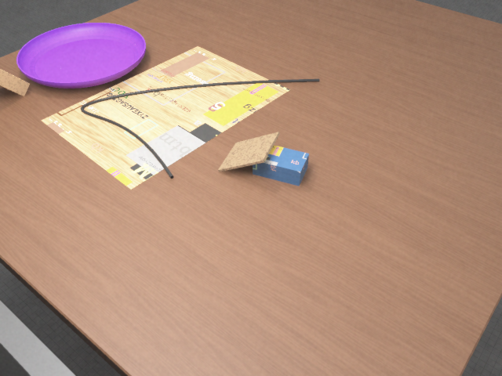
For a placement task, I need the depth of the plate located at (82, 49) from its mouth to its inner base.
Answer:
About 26 mm
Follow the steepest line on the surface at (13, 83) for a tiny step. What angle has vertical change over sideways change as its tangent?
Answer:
About 90 degrees
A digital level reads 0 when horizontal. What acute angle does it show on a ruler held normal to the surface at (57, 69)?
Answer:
About 90 degrees
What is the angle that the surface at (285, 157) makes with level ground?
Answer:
About 0 degrees
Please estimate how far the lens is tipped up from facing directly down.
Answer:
About 46 degrees
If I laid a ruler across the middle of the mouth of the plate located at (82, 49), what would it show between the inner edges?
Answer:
About 250 mm
